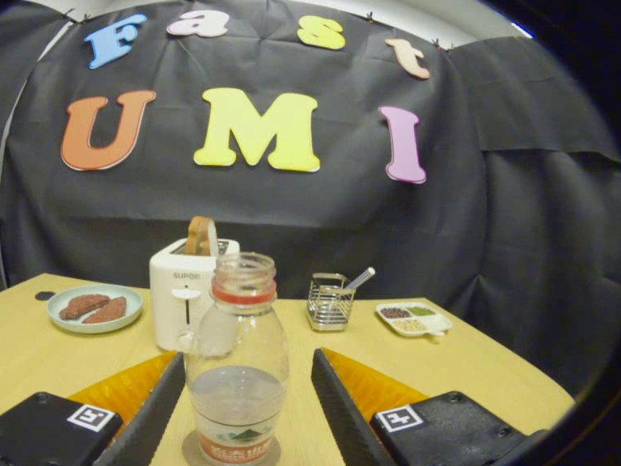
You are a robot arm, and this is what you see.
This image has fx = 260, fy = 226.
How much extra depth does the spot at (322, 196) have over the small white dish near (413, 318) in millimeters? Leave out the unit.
219
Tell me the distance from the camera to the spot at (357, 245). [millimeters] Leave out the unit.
768
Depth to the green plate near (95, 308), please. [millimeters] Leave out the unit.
365
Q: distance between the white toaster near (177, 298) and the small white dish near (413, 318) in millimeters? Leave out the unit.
456
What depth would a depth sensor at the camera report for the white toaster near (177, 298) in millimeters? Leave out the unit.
298
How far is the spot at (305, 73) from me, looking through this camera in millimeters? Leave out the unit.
729
